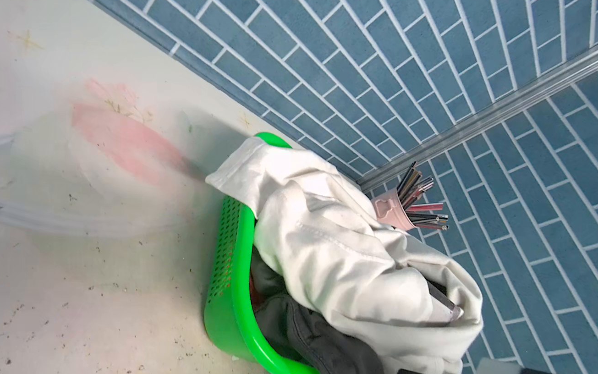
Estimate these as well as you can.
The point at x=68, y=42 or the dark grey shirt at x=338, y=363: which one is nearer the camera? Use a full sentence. Between the point at x=68, y=42 and the dark grey shirt at x=338, y=363, the one that comes first in depth is the dark grey shirt at x=338, y=363.
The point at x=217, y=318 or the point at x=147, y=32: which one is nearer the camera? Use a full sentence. Between the point at x=217, y=318 and the point at x=147, y=32, the one that comes first in depth is the point at x=217, y=318.
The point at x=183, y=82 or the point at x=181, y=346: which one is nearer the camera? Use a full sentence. Between the point at x=183, y=82 and the point at x=181, y=346, the one that comes first in depth is the point at x=181, y=346.
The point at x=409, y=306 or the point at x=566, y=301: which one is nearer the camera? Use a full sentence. Between the point at x=409, y=306 and the point at x=566, y=301, the one that comes first in depth is the point at x=409, y=306.
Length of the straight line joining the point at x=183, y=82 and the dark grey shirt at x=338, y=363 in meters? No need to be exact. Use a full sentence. The distance of the point at x=183, y=82 from the dark grey shirt at x=338, y=363 is about 0.41 metres.
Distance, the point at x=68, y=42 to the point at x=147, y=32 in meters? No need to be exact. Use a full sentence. The point at x=68, y=42 and the point at x=147, y=32 sit about 0.16 metres from each other.
